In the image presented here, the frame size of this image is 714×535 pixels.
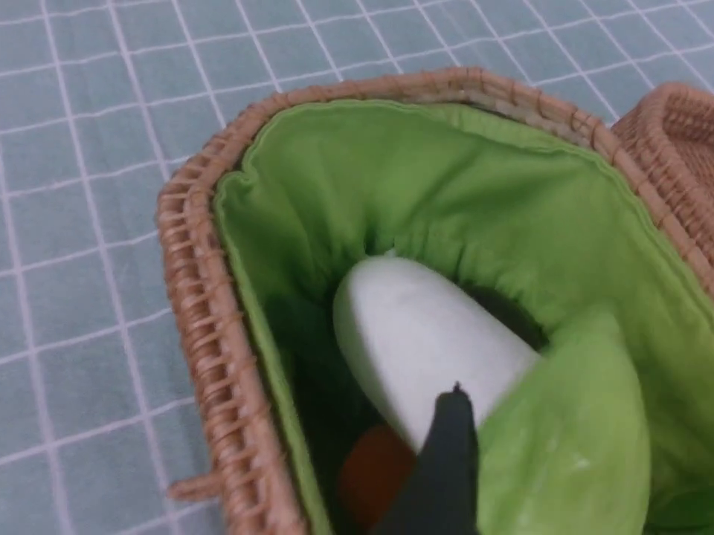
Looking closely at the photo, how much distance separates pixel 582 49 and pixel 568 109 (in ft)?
0.900

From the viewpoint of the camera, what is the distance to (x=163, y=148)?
41.0 centimetres

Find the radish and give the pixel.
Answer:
(372, 469)

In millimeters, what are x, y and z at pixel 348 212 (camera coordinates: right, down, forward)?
(-3, -22, 271)

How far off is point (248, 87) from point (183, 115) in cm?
4.7

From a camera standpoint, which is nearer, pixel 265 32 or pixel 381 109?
pixel 381 109

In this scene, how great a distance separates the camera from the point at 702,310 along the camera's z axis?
21.2 centimetres

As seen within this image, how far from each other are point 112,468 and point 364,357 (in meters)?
0.140

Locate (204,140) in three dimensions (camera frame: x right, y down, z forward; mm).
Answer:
(-92, -76, 415)

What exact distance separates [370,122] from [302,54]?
0.237 meters

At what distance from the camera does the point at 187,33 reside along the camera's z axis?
18.64 inches

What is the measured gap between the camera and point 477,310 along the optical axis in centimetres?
25.5

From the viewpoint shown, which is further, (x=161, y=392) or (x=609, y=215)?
(x=161, y=392)

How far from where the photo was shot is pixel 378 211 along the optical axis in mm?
276

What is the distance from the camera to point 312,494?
6.85 inches

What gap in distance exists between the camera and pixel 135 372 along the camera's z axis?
12.92 inches

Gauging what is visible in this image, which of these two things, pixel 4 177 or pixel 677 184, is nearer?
pixel 677 184

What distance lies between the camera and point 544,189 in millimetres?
251
